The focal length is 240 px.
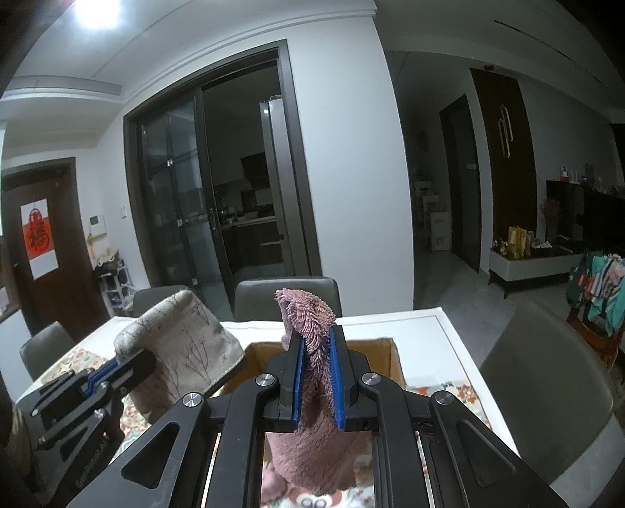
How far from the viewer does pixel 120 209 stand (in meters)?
1.577

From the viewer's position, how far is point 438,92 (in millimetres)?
2194

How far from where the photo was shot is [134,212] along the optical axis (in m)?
1.573

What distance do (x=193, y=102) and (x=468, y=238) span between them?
325.6 centimetres

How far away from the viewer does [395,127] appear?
1154 mm

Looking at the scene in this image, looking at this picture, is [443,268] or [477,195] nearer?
[477,195]

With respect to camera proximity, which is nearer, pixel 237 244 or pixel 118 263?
pixel 118 263

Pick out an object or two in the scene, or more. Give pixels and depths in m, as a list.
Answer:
- pink fluffy cloth [309, 313]: 0.131 m
- box [375, 352]: 0.340 m

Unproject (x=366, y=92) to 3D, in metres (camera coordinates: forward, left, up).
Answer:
(1.100, -0.295, 1.022)

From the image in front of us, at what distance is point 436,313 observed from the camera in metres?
0.615

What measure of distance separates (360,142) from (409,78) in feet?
6.388

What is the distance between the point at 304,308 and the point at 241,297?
0.699 metres

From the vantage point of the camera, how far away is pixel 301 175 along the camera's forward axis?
134.0 centimetres

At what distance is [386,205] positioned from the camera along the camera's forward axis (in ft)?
4.340

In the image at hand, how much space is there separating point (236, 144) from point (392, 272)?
3.131 meters

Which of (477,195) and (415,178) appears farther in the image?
(415,178)

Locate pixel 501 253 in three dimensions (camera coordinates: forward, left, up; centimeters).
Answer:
(175.3, -172.9, 14.8)

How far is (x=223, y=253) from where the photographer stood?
167.1 centimetres
